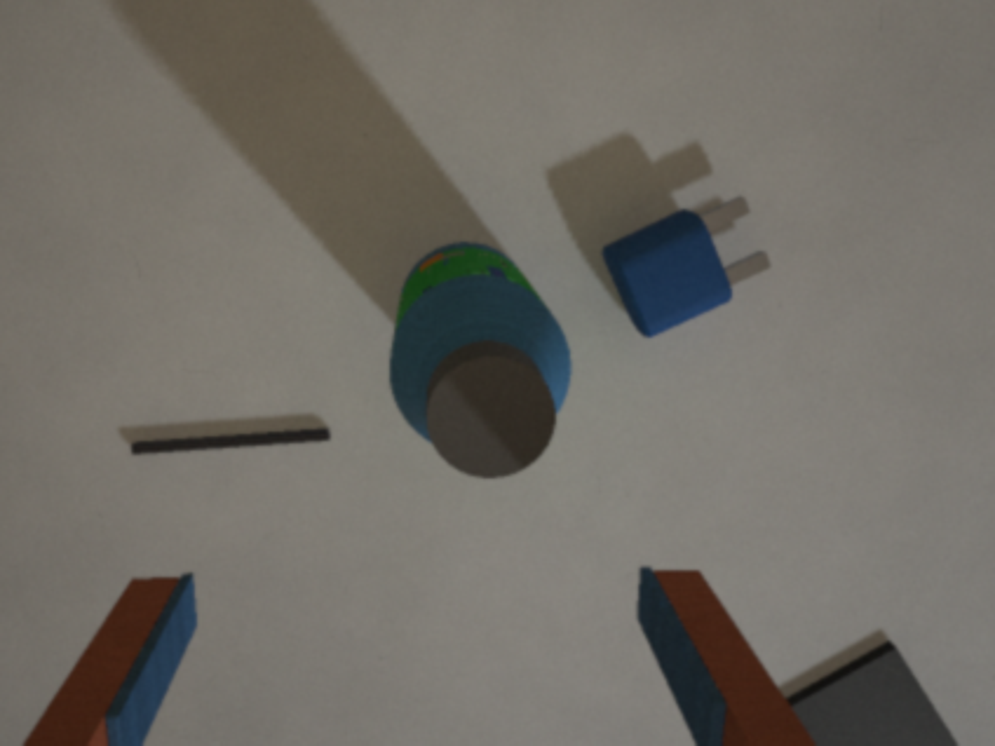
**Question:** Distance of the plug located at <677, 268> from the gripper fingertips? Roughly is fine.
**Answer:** About 15 cm.

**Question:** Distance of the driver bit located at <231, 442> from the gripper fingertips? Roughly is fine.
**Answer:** About 14 cm.

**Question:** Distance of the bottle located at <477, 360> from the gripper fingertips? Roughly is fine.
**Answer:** About 5 cm.

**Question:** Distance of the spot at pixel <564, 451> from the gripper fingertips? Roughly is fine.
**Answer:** About 14 cm.

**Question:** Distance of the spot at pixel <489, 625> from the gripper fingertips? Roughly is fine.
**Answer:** About 16 cm.

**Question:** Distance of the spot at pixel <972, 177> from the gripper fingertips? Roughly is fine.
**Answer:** About 25 cm.

